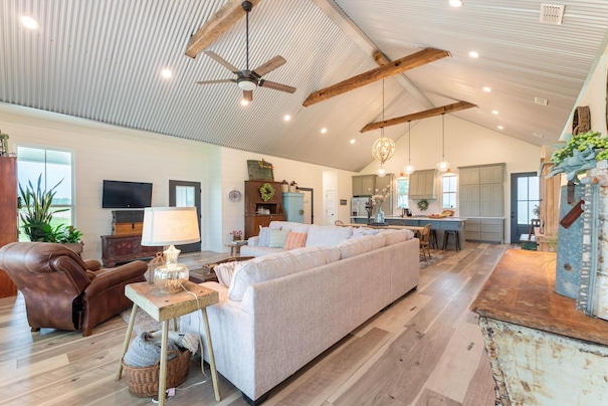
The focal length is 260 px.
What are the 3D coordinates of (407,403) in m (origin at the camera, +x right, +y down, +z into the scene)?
(0.69, 1.33, 1.75)

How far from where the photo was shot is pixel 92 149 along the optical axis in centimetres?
555

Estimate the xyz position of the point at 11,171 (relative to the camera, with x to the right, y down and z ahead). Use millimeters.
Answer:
(-4163, -446, 3670)

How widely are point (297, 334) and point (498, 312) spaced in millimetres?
1400

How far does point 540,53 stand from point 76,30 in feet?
19.3

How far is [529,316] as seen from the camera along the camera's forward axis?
859mm

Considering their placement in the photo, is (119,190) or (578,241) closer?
(578,241)

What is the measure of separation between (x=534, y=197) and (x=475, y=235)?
194 cm

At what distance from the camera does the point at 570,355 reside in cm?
80

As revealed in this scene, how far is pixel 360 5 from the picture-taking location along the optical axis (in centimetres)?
380

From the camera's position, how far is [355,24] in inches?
183

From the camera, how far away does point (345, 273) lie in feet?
7.99

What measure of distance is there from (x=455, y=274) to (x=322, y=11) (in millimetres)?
5182

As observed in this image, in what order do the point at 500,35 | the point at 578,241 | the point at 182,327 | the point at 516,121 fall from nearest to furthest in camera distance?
the point at 578,241, the point at 182,327, the point at 500,35, the point at 516,121

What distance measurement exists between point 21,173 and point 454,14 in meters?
7.27

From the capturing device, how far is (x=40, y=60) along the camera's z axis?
3.86m

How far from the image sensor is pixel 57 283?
95.8 inches

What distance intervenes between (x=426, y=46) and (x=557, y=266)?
440 centimetres

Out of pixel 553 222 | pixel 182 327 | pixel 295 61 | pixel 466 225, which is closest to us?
pixel 182 327

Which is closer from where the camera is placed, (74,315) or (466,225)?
(74,315)

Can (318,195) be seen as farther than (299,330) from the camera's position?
Yes

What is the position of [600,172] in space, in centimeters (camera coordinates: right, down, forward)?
(91, -9, 83)

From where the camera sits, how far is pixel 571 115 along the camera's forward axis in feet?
14.9
